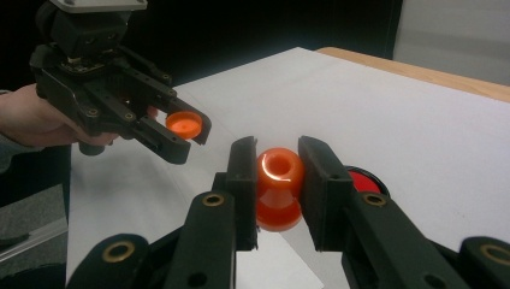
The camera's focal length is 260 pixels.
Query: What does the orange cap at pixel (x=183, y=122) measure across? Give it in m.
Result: ~0.025 meters.
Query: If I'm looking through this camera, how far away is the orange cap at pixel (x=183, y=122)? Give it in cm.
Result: ~19.4 centimeters.
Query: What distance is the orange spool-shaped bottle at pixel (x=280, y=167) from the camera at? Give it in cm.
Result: ~9.5 centimeters.
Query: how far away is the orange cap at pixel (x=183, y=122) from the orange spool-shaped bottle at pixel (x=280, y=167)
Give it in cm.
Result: ~12.0 centimeters.
